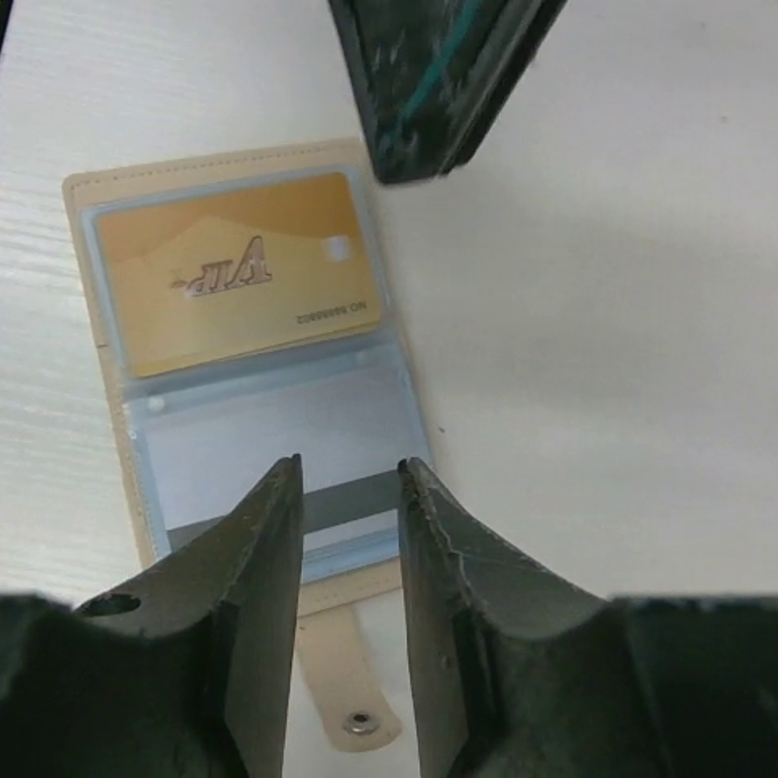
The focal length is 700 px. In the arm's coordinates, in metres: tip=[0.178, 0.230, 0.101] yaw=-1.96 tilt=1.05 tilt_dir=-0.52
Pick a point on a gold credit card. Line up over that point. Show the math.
Gold credit card: pixel (237, 266)
Where the gripper would land: (290, 480)
Offset right in the image ≈ -0.020 m
Offset up in the image ≈ 0.071 m
Image right, in the arm's axes = (cos(yaw), sin(yaw)) = (cos(-1.96), sin(-1.96)) = (-0.379, -0.925)
Image up, in the arm's axes = (-sin(yaw), cos(yaw)) = (0.925, -0.379)
Move = offset right × image right + offset up × image up = -0.020 × (-0.379, -0.925) + 0.071 × (0.925, -0.379) = (0.073, -0.008) m
Goal = tip + move = (0.178, 0.230) + (0.073, -0.008) = (0.251, 0.222) m
Distance to move = √(0.073² + (-0.008)²) = 0.073 m
Lined up before moving (within 0.02 m)? 0.073 ≥ 0.02, so no
